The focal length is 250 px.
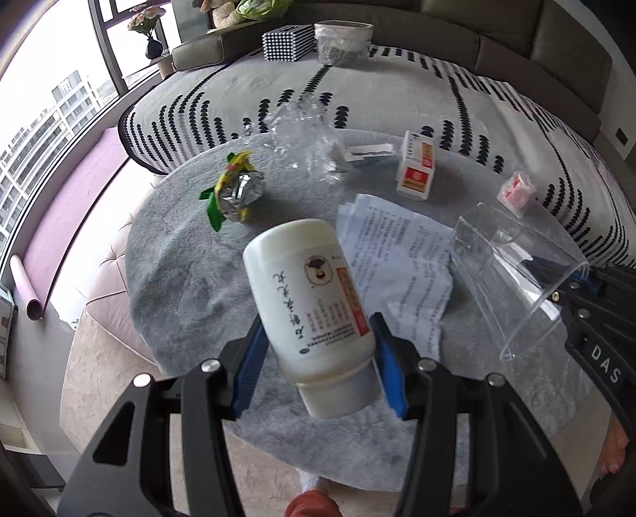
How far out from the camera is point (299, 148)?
321 mm

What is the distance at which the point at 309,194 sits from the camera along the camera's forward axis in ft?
1.132

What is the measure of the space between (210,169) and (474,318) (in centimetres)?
46.9

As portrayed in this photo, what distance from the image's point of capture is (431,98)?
464mm

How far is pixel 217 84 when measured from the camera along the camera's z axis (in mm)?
530

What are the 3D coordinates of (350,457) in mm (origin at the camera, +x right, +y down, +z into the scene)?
(33, 207, 190)

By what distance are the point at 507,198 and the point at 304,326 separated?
445mm

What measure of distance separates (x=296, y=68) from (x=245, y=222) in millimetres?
535

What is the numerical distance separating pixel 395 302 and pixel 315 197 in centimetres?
18.3

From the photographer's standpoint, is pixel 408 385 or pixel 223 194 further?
pixel 223 194

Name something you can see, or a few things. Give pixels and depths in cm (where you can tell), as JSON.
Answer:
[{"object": "small pink packet", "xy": [517, 193], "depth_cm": 30.8}, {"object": "white pill bottle", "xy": [308, 302], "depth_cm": 8.9}, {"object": "padded pink stool", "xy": [107, 286]}, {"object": "crumpled clear plastic bag", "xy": [302, 135]}, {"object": "round grey table", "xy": [179, 278], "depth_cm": 28.5}]

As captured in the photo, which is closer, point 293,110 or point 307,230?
point 307,230

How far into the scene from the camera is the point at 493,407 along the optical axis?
0.048 meters

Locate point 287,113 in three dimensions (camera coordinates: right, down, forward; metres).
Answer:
(-0.043, -0.198, 0.287)

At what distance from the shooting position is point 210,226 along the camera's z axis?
323 millimetres

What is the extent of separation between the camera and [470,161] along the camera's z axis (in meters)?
0.390

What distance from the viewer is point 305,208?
0.333 meters

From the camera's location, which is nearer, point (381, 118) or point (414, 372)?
point (414, 372)
